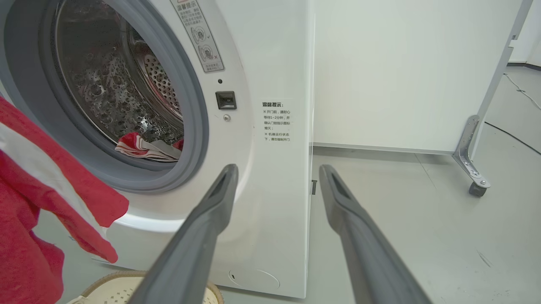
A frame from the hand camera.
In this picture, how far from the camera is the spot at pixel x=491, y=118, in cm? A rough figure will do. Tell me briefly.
From where the picture was taken, the spot at pixel x=491, y=118 is about 110 centimeters away.
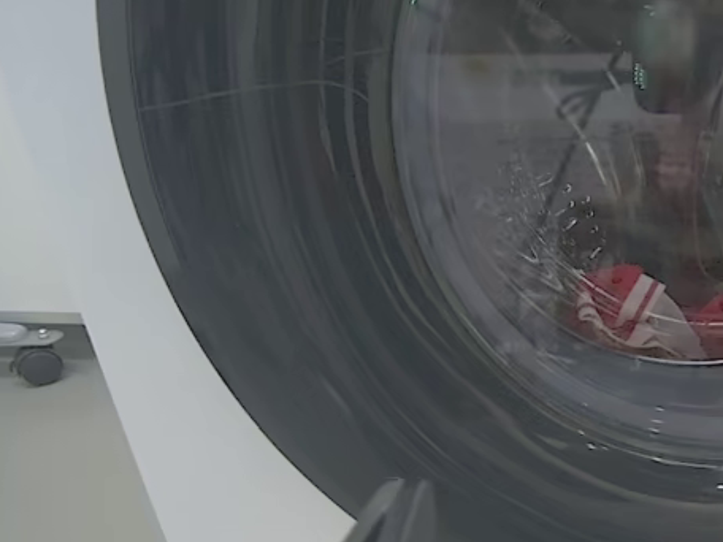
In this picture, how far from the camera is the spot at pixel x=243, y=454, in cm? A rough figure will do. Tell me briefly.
From where the picture was taken, the spot at pixel x=243, y=454 is about 39 centimeters away.
